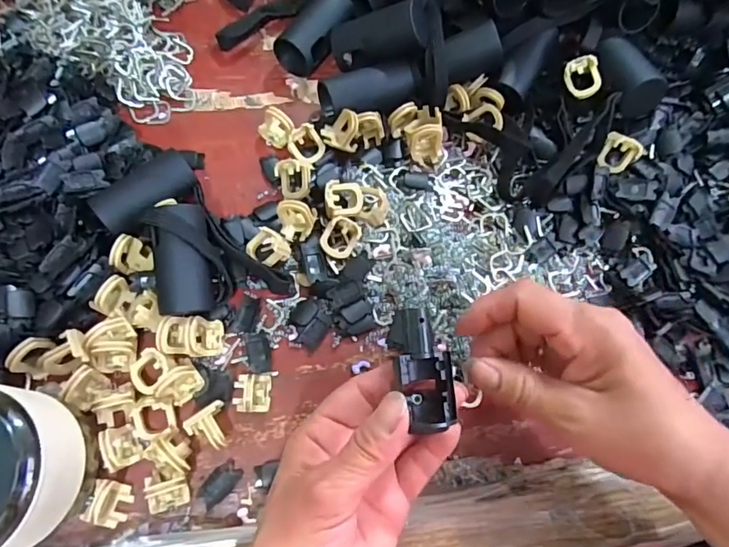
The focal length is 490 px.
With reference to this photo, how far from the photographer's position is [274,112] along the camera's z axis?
0.321 metres

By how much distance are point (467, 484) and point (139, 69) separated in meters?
0.340

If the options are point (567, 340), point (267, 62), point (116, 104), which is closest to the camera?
point (567, 340)

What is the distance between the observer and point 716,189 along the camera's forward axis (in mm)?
353

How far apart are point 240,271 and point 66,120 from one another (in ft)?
0.479

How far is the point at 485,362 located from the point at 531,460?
9.7 centimetres

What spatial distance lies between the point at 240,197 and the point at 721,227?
12.67 inches

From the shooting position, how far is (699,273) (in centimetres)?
32.1

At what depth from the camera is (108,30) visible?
0.332m

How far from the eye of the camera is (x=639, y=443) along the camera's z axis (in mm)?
205

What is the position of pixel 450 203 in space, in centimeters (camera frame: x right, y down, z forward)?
(5.8, -4.7, 33.3)

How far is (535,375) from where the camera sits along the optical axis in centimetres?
22.8

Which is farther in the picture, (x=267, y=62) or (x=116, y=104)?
(x=267, y=62)

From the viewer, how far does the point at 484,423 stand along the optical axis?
0.292 metres

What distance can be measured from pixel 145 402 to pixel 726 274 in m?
0.361

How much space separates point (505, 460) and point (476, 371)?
9.2 cm

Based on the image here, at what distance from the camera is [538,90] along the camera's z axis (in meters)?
0.355

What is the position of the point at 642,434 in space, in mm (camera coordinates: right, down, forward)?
(113, 66, 204)

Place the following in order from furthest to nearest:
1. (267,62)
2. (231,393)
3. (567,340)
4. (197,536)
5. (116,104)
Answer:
(267,62) → (116,104) → (231,393) → (197,536) → (567,340)

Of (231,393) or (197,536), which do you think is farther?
(231,393)

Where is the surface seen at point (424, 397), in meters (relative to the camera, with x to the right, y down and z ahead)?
(0.027, 0.057, 0.225)

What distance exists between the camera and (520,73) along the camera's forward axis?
346 mm

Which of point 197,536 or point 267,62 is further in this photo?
point 267,62
